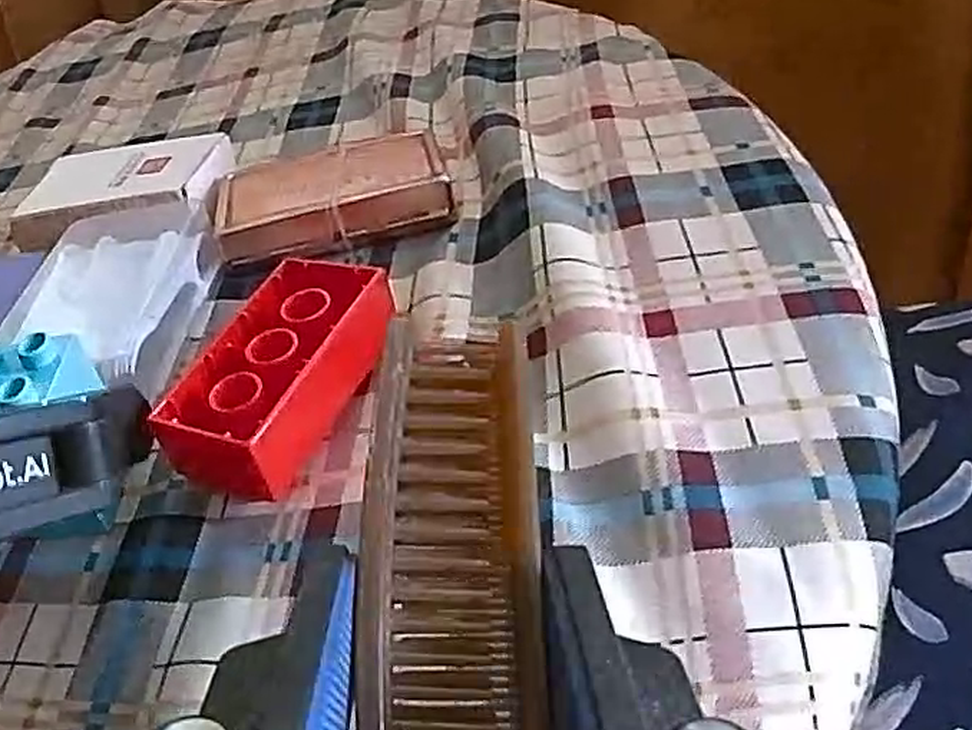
- If a divider were set up midway between the brown comb at (455,605) and the red brick at (275,392), which compartment would the red brick at (275,392) end up in, from the camera's view: left or right?
- left
- Which statement about distance from the camera is true: the red brick at (275,392) is nearer or the brown comb at (455,605) is nearer?
- the brown comb is nearer
- If a tool must reach the brown comb at (455,605) from the side not facing the red brick at (275,392), is that right or left, from the camera's view?
- right
- If you set aside whichever of the brown comb at (455,605) and the red brick at (275,392) is farther from the camera, is the red brick at (275,392) what remains?
- no
